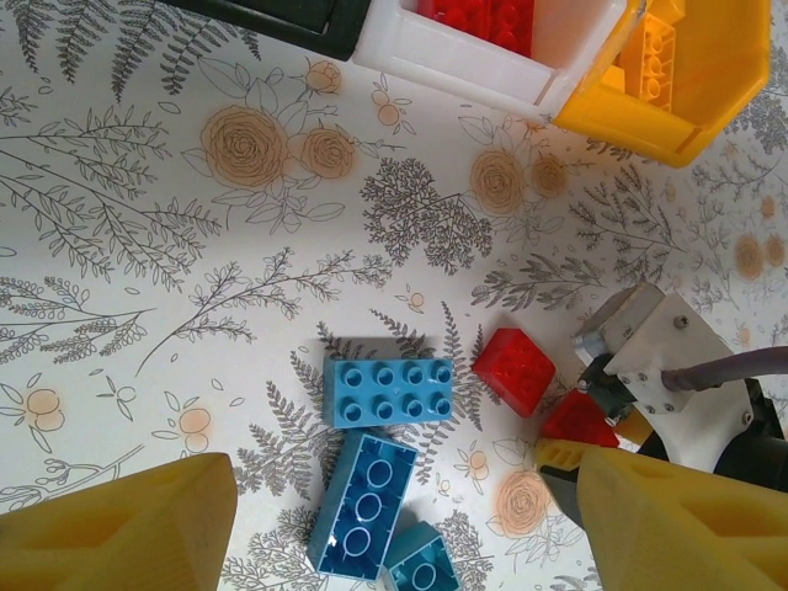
<question>Taking the longer blue lego located at [360, 510] as the fixed target, in which direction, right or left, must the red lego located at [512, 366] travel within the frame?</question>
<answer>left</answer>
<question>The longer blue lego located at [360, 510] doesn't move. Which direction in the frame, up or down, does the white container located at [403, 43] have to travel to reach it?</question>
<answer>down</answer>
<question>What displacement of the small blue lego located at [416, 563], in camera-frame left/right, up/down and forward/back, would make it coincide with the longer blue lego located at [360, 510]? In cm, please. Use signs: + is right and down and forward.</question>
<answer>(-2.7, -3.0, -0.7)</answer>
<question>For reaching the longer blue lego located at [360, 510], does the red lego located at [512, 366] go up or down in the picture?</question>
<answer>down</answer>
